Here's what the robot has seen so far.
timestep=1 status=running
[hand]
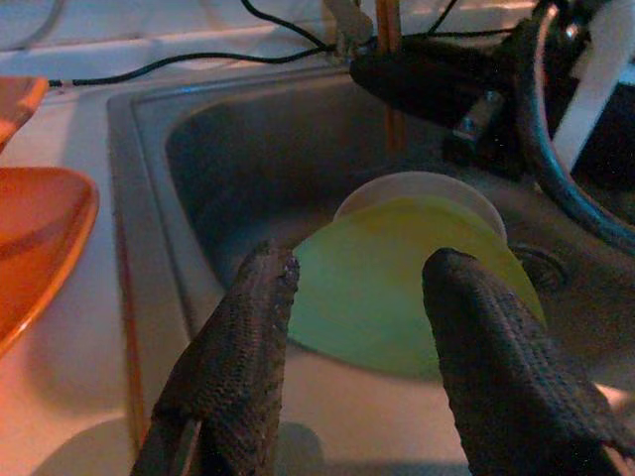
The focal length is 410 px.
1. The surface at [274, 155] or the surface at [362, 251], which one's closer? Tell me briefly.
The surface at [362, 251] is nearer.
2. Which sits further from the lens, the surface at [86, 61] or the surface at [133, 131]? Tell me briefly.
Farther: the surface at [86, 61]
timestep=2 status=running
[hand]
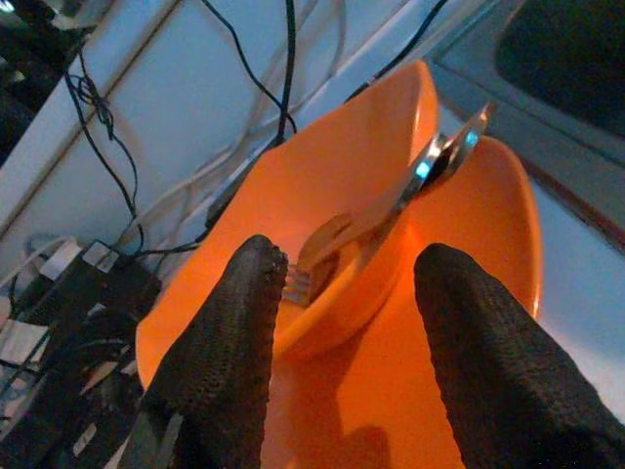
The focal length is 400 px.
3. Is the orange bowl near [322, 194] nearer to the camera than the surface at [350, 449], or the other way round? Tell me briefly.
Pretty sure it's the surface at [350, 449].
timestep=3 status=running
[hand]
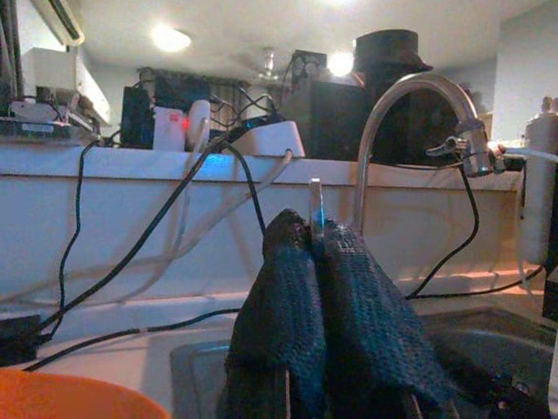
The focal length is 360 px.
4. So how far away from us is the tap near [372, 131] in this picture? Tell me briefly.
Its depth is about 47.6 centimetres.
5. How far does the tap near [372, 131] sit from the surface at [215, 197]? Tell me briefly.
It comes to 23.1 centimetres.
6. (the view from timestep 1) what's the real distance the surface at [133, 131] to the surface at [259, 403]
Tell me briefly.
Straight line: 29.5 centimetres.
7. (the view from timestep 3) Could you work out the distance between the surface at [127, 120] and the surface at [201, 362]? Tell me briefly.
About 32.8 centimetres apart.
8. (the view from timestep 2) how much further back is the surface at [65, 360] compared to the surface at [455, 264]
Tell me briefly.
Depth difference is 29.2 centimetres.
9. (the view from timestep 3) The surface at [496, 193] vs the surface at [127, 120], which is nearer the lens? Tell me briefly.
The surface at [127, 120] is nearer.
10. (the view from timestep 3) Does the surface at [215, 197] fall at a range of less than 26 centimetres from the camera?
no
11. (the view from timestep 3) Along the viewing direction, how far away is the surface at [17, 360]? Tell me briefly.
Depth: 37.6 centimetres.
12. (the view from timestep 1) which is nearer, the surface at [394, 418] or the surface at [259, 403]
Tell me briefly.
Closer: the surface at [259, 403]
